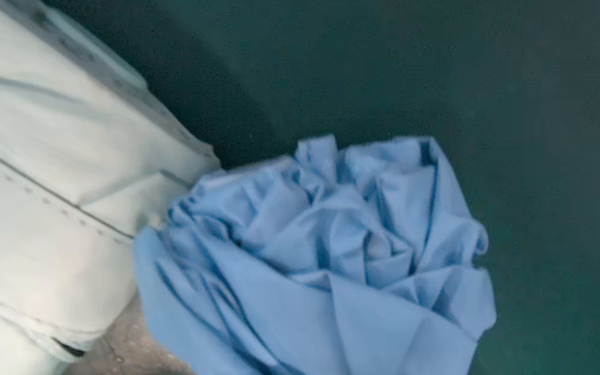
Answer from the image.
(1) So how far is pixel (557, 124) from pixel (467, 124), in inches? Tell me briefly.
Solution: Just about 1.3 inches.
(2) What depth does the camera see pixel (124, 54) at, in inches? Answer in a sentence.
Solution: The depth is 5.2 inches.
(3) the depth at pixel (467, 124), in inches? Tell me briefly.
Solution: Somewhere near 5.1 inches.
